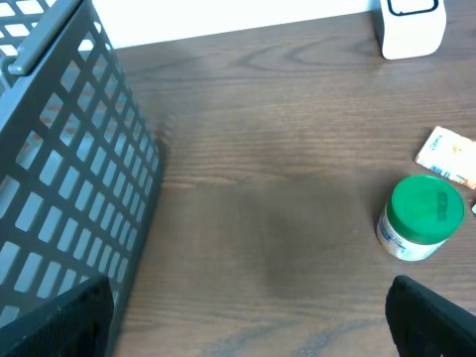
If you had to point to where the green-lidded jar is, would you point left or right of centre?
Right.
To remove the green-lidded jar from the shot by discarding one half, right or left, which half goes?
Right.
